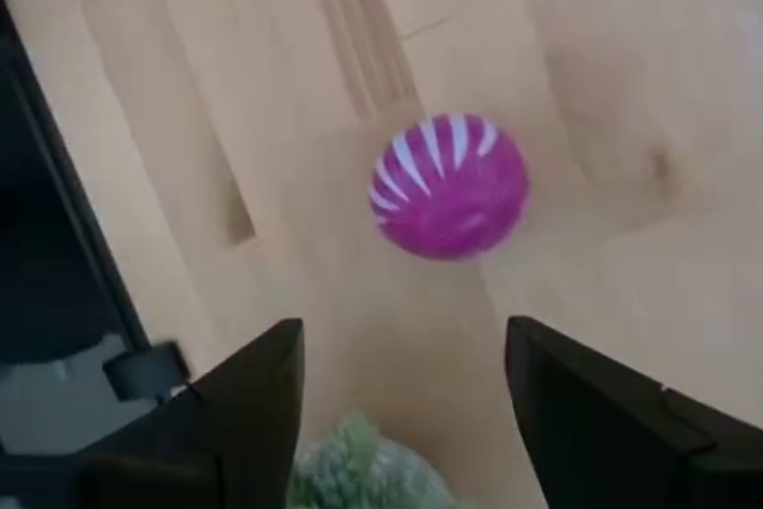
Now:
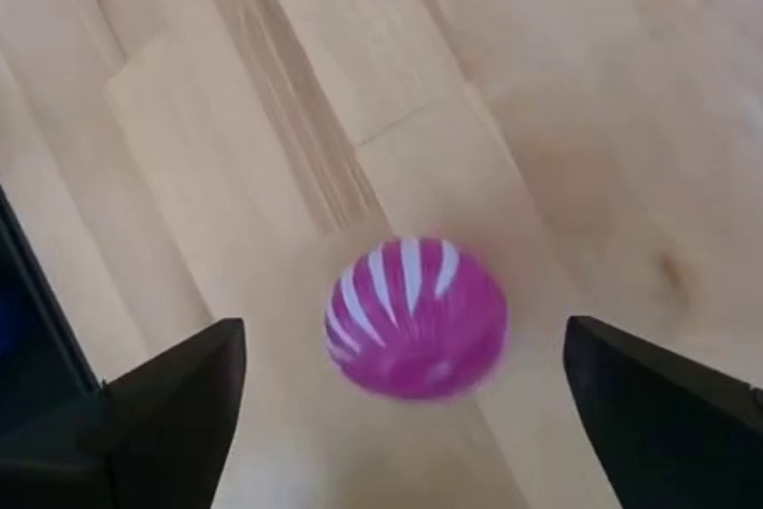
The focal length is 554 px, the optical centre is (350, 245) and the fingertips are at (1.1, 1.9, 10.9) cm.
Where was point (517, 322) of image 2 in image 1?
[526, 204]
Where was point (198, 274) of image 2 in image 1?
[229, 148]
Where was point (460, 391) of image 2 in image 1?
[479, 252]
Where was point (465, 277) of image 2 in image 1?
[500, 149]
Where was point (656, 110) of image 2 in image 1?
[670, 24]
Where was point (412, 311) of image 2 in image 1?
[457, 170]
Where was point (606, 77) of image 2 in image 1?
out of view
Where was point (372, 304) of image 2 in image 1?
[424, 161]
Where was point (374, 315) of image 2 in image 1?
[425, 170]
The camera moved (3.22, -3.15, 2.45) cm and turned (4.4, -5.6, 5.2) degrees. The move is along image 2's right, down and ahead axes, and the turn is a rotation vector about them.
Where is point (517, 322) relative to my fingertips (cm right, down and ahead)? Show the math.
Same point in image 1: (526, 204)
Lens distortion: small
Without the rotation = (526, 204) rotated by (-4.4, 5.6, -5.2) degrees = (584, 227)
Parallax in y = 227 - 322 = -95 px
Pixels from centre = 227 - 245 = -18 px
Depth = (focal length * move down - pixels from centre * move ahead) / parallax = (554 * (-3.15) - (-18) * 2.45) / (-95) = (-1745.1 - (-44.1)) / (-95) = -1701 / (-95) = 17.9 cm
Right of the camera = (x - centre x) * depth / focal length = (517 - 350) * 17.9 / 554 = 5.4 cm
Down from the camera = (y - centre y) * depth / focal length = (322 - 245) * 17.9 / 554 = 2.5 cm
Offset = (right, down, depth) - fingertips = (5.4, 2.5, 17.9) - (1.1, 1.9, 10.9) = (4.3, 0.6, 7.0) cm
Between the fingers? no
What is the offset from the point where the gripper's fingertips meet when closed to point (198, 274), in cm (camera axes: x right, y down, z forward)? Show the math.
Same point in image 1: (229, 148)
Lens distortion: small
Without the rotation = (229, 148) rotated by (-4.4, 5.6, -5.2) degrees = (279, 201)
Parallax in x = 279 - 198 = 81 px
Pixels from centre = 279 - 350 = -71 px
Depth = (focal length * move right - pixels from centre * move ahead) / parallax = (554 * 3.22 - (-71) * 2.45) / 81 = (1783.88 - (-173.95)) / 81 = 1957.83 / 81 = 24.2 cm
Right of the camera = (x - centre x) * depth / focal length = (198 - 350) * 24.2 / 554 = -6.6 cm
Down from the camera = (y - centre y) * depth / focal length = (274 - 245) * 24.2 / 554 = 1.3 cm
Offset = (right, down, depth) - fingertips = (-6.6, 1.3, 24.2) - (1.1, 1.9, 10.9) = (-7.7, -0.6, 13.3) cm
Between the fingers? no
